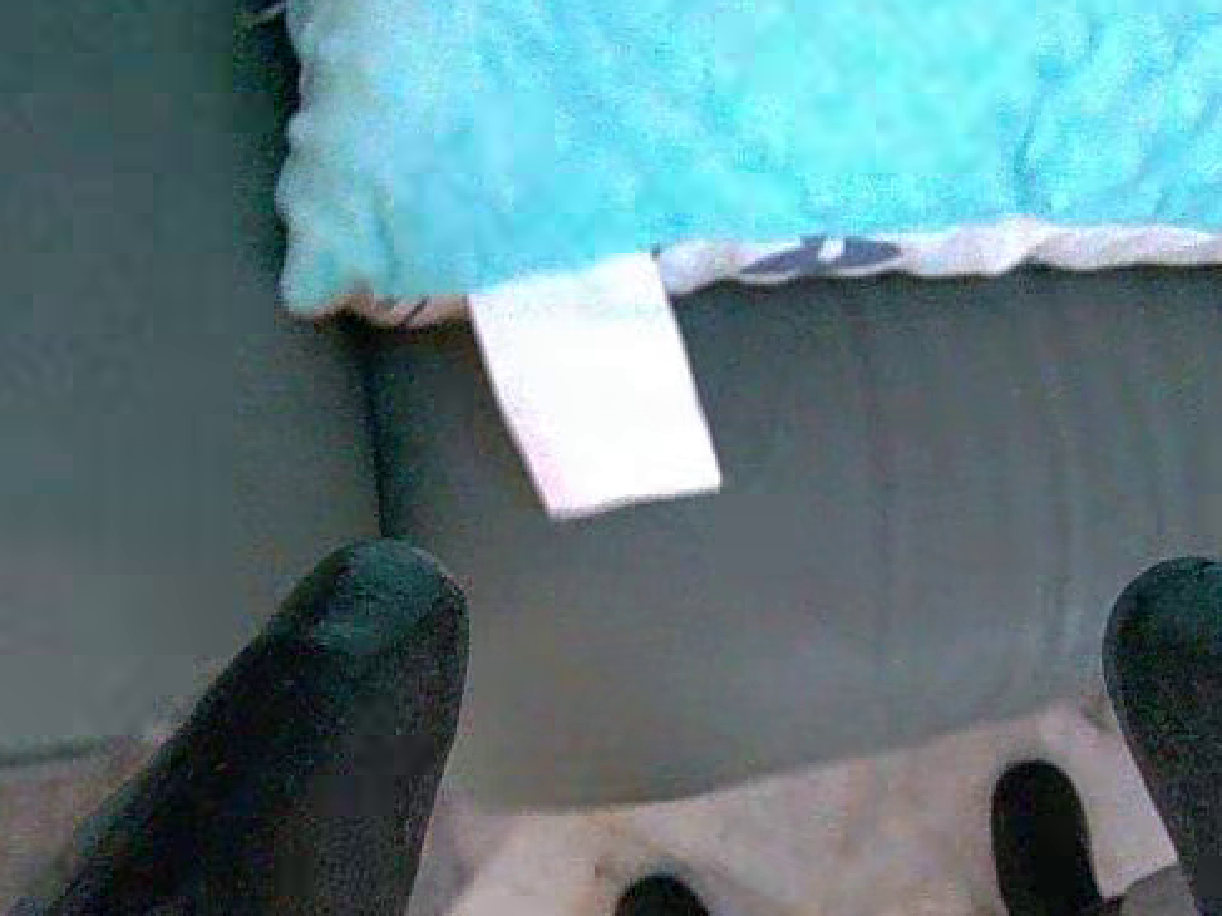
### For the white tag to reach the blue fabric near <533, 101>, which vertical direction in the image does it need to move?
Up

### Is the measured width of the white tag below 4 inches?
Yep

